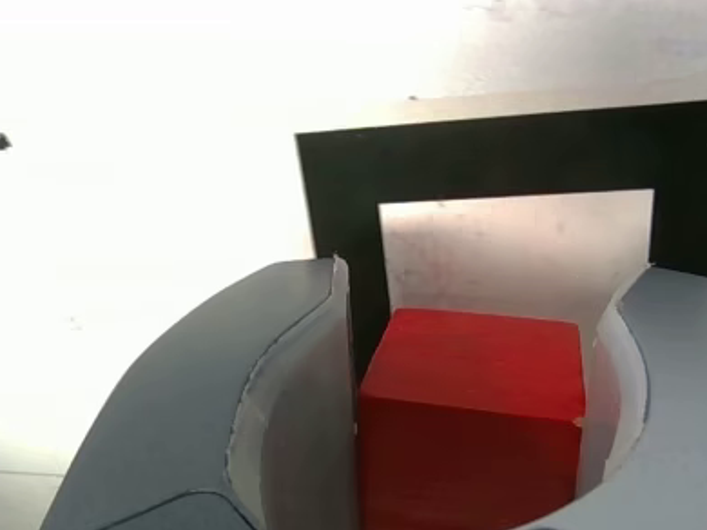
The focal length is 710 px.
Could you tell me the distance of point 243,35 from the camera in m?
0.162

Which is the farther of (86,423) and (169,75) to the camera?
(86,423)

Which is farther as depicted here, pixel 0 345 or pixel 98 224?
pixel 0 345

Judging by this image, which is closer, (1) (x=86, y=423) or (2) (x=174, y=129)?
(2) (x=174, y=129)

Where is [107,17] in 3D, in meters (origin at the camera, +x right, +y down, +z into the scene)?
(-0.056, -0.056, 0.166)

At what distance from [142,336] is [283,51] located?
9.2 centimetres

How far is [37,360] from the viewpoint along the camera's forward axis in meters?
0.216

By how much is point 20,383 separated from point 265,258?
100 mm

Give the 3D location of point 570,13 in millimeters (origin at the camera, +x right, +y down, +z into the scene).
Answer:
(43, -50, 147)

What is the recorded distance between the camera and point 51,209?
19.1cm

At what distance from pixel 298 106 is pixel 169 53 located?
0.032m

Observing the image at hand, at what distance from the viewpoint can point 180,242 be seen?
7.37 inches

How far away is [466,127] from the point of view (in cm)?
16.0

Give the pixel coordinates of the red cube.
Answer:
[472, 422]

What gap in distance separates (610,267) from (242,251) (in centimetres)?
9.1

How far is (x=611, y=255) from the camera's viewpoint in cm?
16.6

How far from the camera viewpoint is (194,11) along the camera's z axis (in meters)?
0.161

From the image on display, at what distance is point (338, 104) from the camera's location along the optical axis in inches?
6.45
